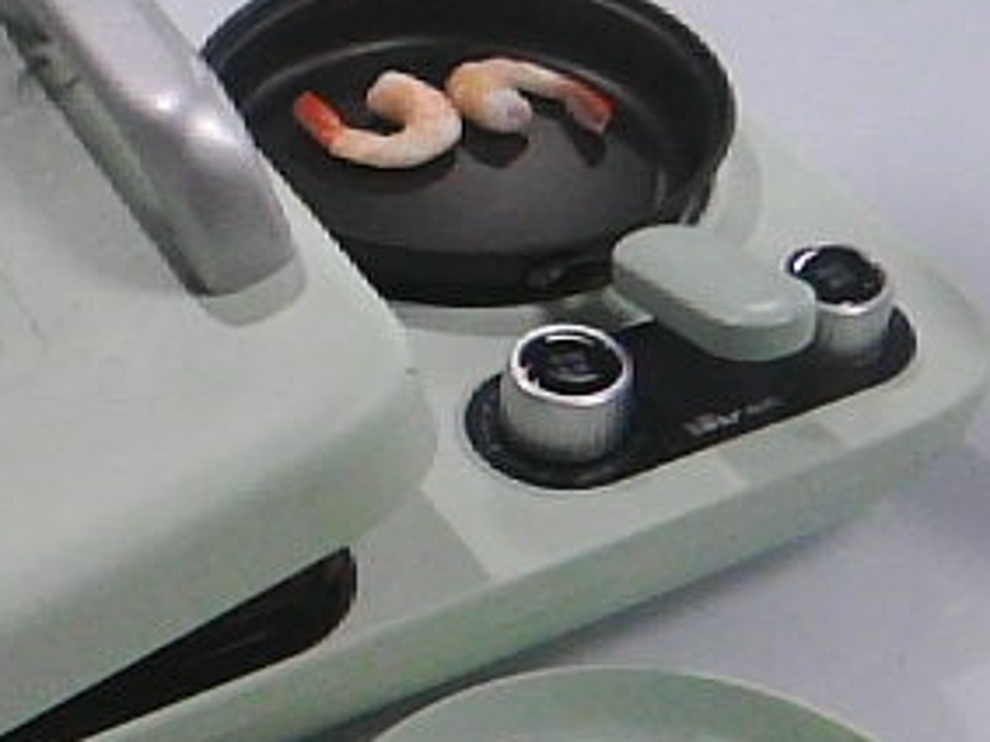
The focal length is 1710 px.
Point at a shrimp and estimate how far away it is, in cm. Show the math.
Position in the image: (484, 89)
Endpoints: (449, 94), (606, 94)
Apparent size = 606 − 449 = 157 px
True size ≈ 5.1 cm
Distance = focal length × true size / apparent size = 1710 × 5.1 / 157 = 55.5 cm
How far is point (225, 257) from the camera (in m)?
0.37
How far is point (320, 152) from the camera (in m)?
0.54
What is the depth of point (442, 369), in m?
0.47
